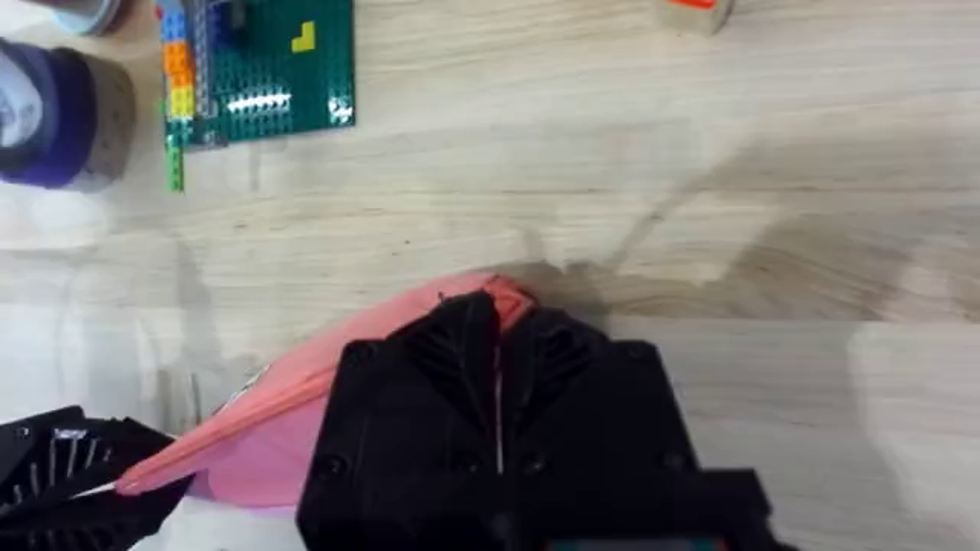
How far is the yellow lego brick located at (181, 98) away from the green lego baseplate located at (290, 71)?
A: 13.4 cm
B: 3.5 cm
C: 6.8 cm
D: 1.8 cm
C: 6.8 cm
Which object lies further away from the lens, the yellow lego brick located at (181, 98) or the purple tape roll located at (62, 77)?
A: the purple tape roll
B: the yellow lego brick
A: the purple tape roll
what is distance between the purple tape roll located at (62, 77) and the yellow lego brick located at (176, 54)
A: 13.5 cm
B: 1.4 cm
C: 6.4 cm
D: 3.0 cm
A: 13.5 cm
